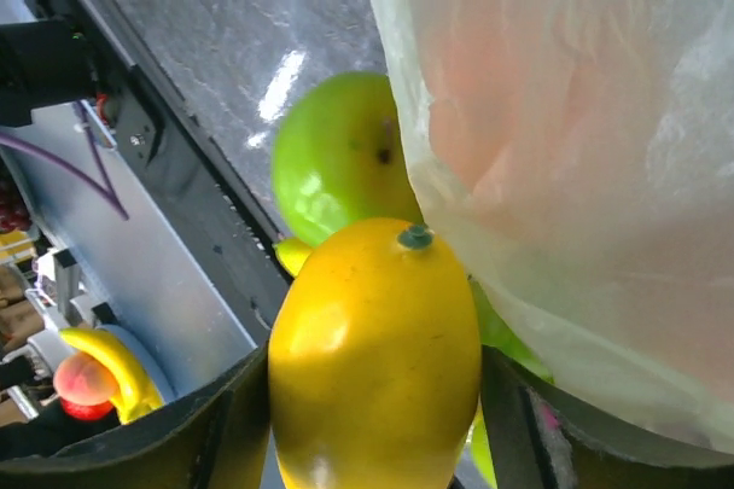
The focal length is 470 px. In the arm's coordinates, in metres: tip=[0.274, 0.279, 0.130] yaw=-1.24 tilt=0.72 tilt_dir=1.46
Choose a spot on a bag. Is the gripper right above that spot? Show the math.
Bag: at (604, 181)
Spot straight below the gripper: (378, 357)
Offset right in the image ≈ 0.031 m
Offset up in the image ≈ 0.034 m
Image right, in the arm's axes = (cos(yaw), sin(yaw)) = (cos(-1.24), sin(-1.24)) = (0.325, -0.946)
Image up, in the arm's axes = (-sin(yaw), cos(yaw)) = (0.946, 0.325)
Move = offset right × image right + offset up × image up = 0.031 × (0.325, -0.946) + 0.034 × (0.946, 0.325) = (0.042, -0.018) m
New position = tip + move = (0.274, 0.279) + (0.042, -0.018) = (0.316, 0.261) m
Distance to move = √(0.042² + (-0.018)²) = 0.046 m
Lined up (within 0.02 m)? 0.046 ≥ 0.02, so no
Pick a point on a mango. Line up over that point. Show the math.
Mango: at (374, 374)
Spot straight below the gripper: (378, 357)
Offset right in the image ≈ 0.019 m
Offset up in the image ≈ 0.021 m (measured parallel to the ground, though from here the point appears below the landing spot)
Image right, in the arm's axes = (cos(yaw), sin(yaw)) = (cos(-1.24), sin(-1.24)) = (0.325, -0.946)
Image up, in the arm's axes = (-sin(yaw), cos(yaw)) = (0.946, 0.325)
Move = offset right × image right + offset up × image up = 0.019 × (0.325, -0.946) + 0.021 × (0.946, 0.325) = (0.026, -0.011) m
New position = tip + move = (0.274, 0.279) + (0.026, -0.011) = (0.300, 0.268) m
Distance to move = √(0.026² + (-0.011)²) = 0.028 m
Lined up already (within 0.02 m)? 0.028 ≥ 0.02, so no
